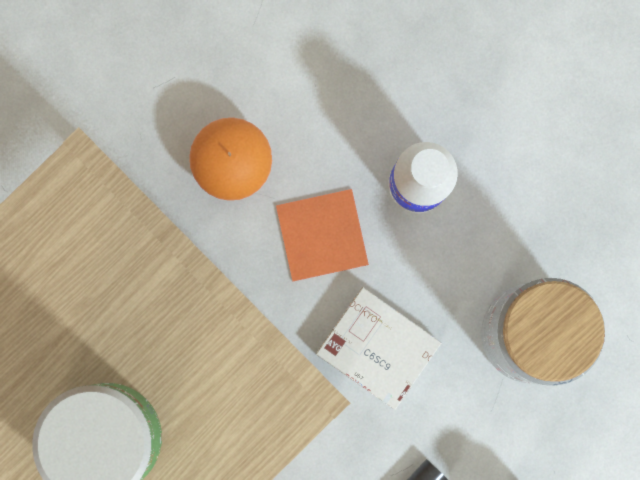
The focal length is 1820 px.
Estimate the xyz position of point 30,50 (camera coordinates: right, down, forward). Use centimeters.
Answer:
(-24.9, -16.3, 156.8)

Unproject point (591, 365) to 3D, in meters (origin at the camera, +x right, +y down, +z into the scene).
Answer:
(0.211, 0.097, 1.415)

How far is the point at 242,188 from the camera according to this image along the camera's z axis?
1512 millimetres

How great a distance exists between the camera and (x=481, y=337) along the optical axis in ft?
5.097

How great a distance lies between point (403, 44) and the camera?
1.575 meters

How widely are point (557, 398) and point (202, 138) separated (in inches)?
14.77

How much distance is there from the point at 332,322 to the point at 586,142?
0.882 ft

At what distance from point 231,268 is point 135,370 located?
1.068 ft

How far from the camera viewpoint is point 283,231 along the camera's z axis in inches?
61.36

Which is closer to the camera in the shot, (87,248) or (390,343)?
(87,248)

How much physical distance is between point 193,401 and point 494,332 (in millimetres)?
311

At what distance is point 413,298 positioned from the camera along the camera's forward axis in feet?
5.122

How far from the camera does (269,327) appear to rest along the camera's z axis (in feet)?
4.094

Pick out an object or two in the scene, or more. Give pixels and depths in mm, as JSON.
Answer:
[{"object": "box", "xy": [378, 348], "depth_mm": 1532}, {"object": "bottle", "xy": [422, 177], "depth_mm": 1433}]

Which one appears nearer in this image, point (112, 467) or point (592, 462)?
point (112, 467)

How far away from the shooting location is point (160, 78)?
156.9 cm

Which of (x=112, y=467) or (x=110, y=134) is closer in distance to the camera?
(x=112, y=467)

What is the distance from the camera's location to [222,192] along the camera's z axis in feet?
4.971
